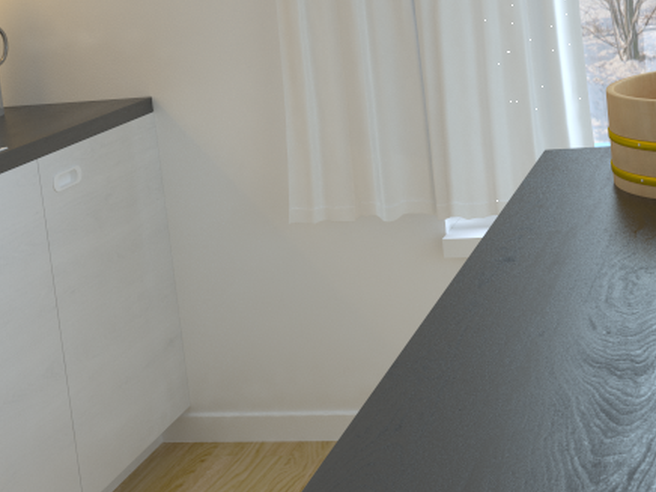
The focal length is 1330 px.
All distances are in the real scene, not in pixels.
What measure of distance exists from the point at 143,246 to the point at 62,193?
16.7 inches

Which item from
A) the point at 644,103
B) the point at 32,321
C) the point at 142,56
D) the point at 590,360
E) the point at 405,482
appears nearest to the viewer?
the point at 405,482

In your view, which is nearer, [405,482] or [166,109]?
[405,482]

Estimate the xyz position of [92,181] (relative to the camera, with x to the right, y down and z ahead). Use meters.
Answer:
(-0.56, -0.16, 3.25)

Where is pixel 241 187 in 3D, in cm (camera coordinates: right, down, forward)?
(-23, -16, 355)

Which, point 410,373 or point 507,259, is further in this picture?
point 507,259

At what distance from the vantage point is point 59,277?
3108mm

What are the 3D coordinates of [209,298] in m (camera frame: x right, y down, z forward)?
(-0.31, 0.13, 3.66)

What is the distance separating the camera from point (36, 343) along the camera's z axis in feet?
9.91

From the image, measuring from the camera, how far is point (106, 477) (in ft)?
10.9

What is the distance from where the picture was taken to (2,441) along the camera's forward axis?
2892 mm

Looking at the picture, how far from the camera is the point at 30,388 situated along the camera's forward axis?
9.83 feet

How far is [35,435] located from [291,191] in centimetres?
85

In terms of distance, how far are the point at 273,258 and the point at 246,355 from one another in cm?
29

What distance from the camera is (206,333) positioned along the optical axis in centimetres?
369

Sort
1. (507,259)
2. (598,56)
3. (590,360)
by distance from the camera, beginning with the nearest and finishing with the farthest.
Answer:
(590,360) → (507,259) → (598,56)

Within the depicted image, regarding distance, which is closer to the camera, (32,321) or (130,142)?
(32,321)

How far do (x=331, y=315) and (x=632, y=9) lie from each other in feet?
3.66

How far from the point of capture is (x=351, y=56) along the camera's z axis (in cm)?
325

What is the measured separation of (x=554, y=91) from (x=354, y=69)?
50 centimetres

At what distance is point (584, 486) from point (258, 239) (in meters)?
2.61

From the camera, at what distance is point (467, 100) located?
318 centimetres

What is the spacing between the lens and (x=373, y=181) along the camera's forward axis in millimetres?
3289
